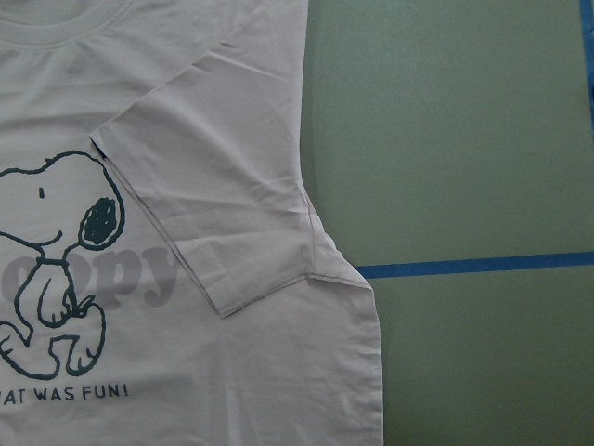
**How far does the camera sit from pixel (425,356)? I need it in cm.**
32 cm

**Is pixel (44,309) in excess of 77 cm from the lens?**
no

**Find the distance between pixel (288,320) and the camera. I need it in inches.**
13 in

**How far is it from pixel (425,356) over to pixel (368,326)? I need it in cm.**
5 cm

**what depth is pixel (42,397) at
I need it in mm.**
321 mm

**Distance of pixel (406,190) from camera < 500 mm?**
yes

